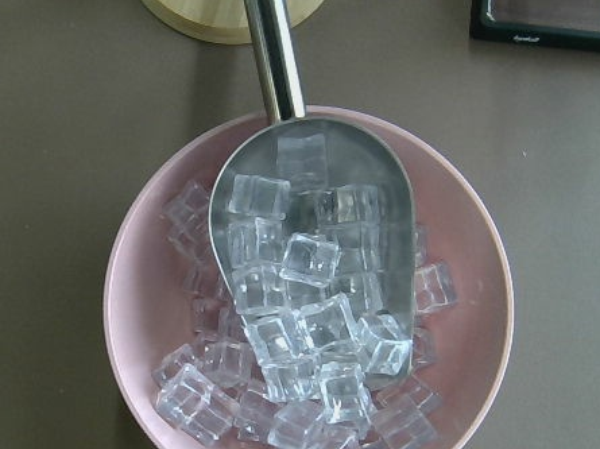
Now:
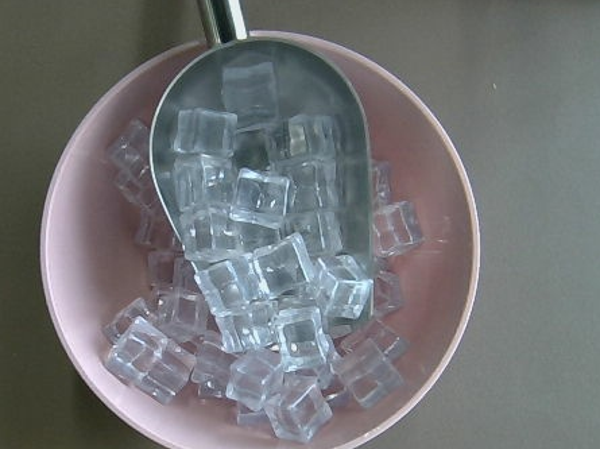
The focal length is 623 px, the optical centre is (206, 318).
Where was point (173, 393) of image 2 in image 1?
[216, 436]
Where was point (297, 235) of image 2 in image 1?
[342, 295]
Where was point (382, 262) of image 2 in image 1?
[417, 319]
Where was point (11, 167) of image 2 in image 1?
[65, 213]
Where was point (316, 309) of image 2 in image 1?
[357, 365]
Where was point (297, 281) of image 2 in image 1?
[341, 338]
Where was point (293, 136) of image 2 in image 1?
[341, 202]
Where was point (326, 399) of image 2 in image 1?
[362, 448]
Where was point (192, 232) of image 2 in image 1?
[243, 288]
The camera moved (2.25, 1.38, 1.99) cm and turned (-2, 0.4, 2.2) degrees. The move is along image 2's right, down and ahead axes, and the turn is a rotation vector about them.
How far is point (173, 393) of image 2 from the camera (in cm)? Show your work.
Match in image 1: (216, 436)
Lens distortion: small
Without the rotation = (216, 436) rotated by (2, -0.4, -2.2) degrees = (216, 413)
Parallax in x = 216 - 173 = 43 px
Pixels from centre = 216 - 206 = 10 px
Depth = (focal length * move right - pixels from centre * move ahead) / parallax = (623 * 2.25 - 10 * 1.99) / 43 = (1401.75 - 19.9) / 43 = 1381.85 / 43 = 32.1 cm
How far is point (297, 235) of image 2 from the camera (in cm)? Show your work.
Match in image 1: (342, 295)
Lens distortion: small
Without the rotation = (342, 295) rotated by (2, -0.4, -2.2) degrees = (336, 268)
Parallax in x = 336 - 297 = 39 px
Pixels from centre = 336 - 206 = 130 px
Depth = (focal length * move right - pixels from centre * move ahead) / parallax = (623 * 2.25 - 130 * 1.99) / 39 = (1401.75 - 258.7) / 39 = 1143.05 / 39 = 29.3 cm
